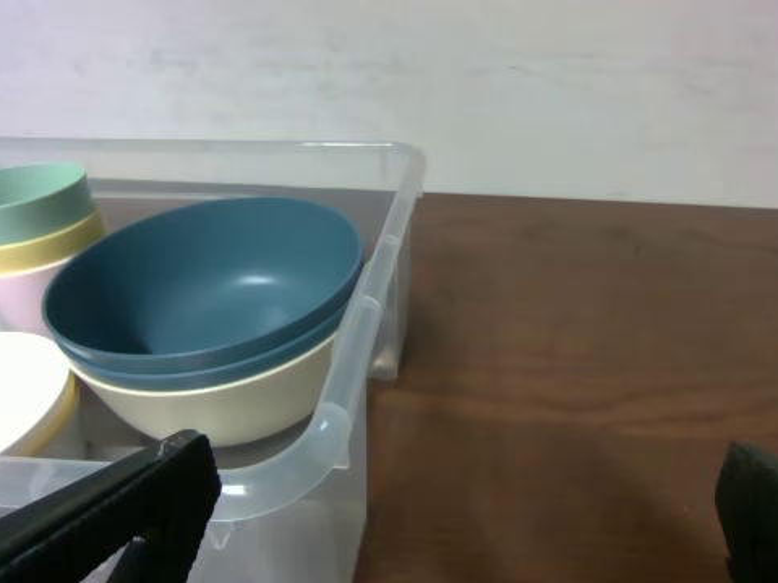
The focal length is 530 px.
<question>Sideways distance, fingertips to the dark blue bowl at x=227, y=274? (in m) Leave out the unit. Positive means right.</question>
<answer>-0.161</answer>
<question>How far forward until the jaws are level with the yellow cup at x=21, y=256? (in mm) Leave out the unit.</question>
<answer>191</answer>
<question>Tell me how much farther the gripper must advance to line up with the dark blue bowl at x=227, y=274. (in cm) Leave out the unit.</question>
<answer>26.1</answer>
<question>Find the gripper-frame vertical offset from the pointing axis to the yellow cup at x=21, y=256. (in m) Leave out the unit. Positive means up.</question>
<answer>-0.030</answer>
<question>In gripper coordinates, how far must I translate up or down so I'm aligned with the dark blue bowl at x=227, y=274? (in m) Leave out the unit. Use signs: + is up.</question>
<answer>-0.070</answer>
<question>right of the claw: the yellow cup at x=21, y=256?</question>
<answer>Nope</answer>
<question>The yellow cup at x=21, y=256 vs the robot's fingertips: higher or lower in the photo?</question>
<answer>Higher</answer>
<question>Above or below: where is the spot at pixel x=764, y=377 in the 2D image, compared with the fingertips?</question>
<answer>Above</answer>
